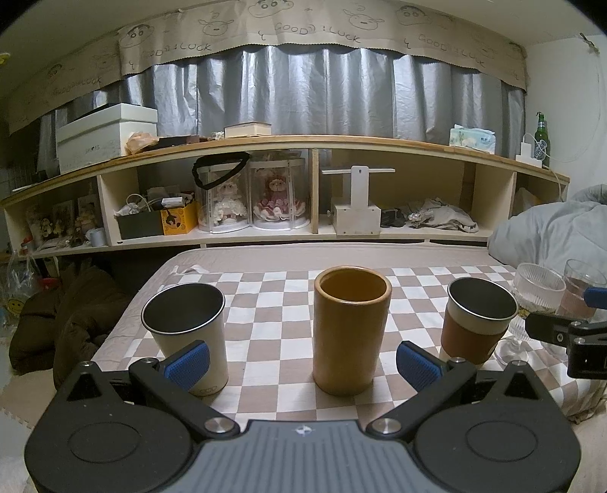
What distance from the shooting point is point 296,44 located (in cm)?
79.0

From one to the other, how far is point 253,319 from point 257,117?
83.6 cm

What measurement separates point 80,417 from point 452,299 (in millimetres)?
287

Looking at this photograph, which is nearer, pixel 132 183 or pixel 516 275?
pixel 516 275

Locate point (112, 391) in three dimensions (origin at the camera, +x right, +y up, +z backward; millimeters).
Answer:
(-60, -36, -69)

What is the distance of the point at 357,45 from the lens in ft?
2.565

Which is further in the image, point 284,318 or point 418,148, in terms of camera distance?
point 418,148

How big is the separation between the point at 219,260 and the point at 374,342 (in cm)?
52.6

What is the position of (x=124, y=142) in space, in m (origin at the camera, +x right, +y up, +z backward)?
(-0.547, 0.413, -0.672)

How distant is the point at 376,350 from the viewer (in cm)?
25.8

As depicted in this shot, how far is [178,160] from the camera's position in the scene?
3.086 ft

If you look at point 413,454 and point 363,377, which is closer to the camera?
point 413,454

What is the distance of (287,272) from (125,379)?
1.433 feet

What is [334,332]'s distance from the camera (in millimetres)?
242

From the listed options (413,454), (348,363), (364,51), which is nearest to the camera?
(413,454)

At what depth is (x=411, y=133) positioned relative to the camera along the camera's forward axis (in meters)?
0.946

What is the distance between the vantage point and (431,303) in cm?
42.0

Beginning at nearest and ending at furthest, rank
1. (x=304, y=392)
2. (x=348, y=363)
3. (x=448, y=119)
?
(x=348, y=363)
(x=304, y=392)
(x=448, y=119)

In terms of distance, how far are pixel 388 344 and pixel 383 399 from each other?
9.1cm

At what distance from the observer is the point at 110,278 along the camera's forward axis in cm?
79.3

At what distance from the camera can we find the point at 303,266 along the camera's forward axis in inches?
24.69

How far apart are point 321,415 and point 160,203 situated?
0.852 meters

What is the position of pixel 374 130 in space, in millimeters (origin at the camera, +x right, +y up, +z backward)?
(272, 556, -949)
